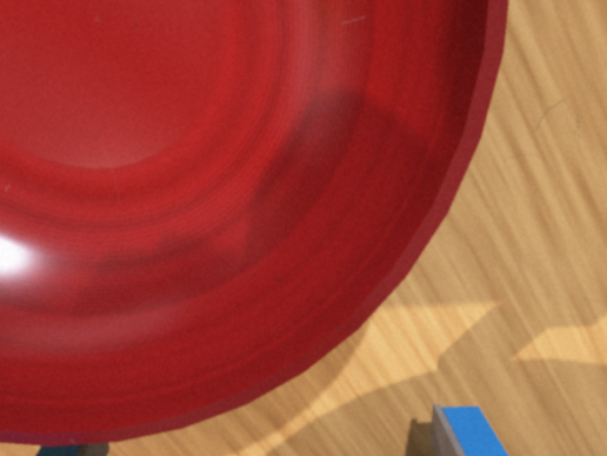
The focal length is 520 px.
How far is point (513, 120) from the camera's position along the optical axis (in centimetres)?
12.8

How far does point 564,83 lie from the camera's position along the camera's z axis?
126mm

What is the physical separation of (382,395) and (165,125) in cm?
9.7

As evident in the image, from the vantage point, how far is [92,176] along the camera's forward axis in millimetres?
119

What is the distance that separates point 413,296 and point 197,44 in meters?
0.08

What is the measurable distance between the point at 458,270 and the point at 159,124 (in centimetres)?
8.5

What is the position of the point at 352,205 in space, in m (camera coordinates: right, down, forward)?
(0.010, -0.004, 0.104)

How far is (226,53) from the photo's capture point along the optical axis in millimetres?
113

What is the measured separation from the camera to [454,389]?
0.501ft

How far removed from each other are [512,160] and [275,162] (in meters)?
0.06

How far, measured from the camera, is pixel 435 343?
147 millimetres

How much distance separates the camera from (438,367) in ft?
0.49

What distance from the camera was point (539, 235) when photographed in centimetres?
13.9

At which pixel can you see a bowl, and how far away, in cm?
(169, 171), 12.0 cm

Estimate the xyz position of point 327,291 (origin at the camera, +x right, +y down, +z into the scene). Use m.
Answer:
(0.005, 0.012, 0.100)
